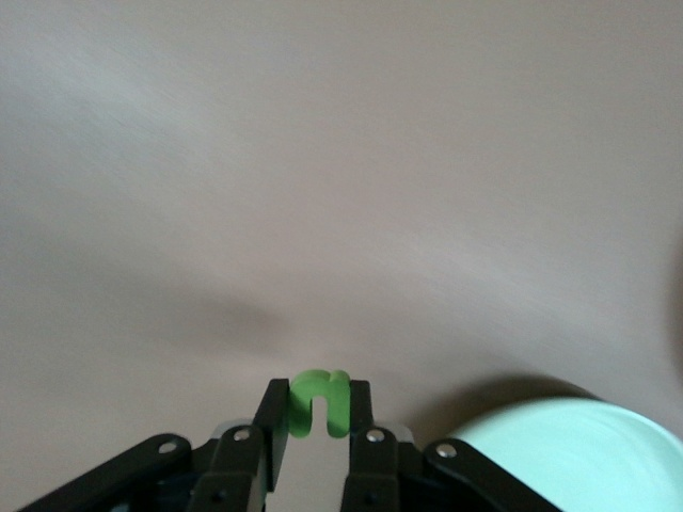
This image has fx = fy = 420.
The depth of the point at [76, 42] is 19 cm.
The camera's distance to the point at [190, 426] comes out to 22 cm.
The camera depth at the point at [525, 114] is 22 cm.
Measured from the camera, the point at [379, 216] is 22 cm away.
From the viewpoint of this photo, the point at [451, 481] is 10 cm away.
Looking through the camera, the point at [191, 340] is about 21 cm away.
